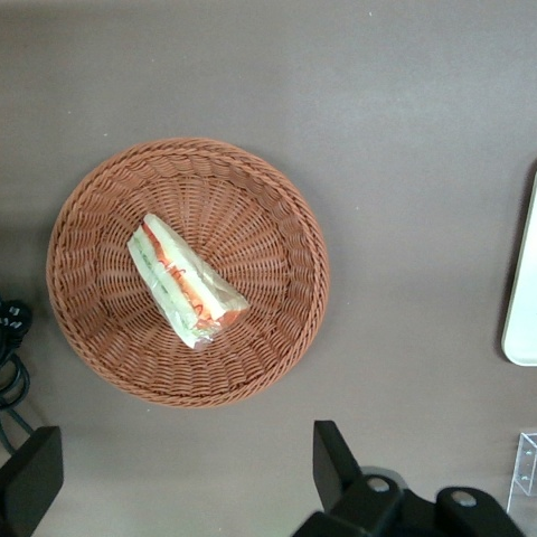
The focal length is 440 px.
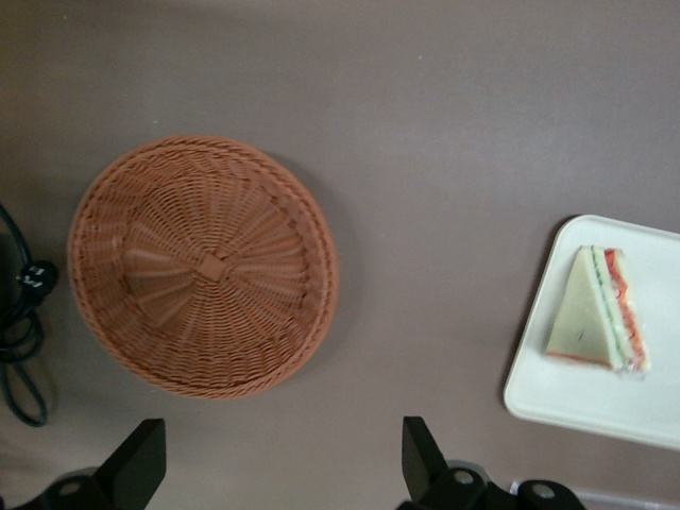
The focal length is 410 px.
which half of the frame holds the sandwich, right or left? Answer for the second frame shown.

Right.

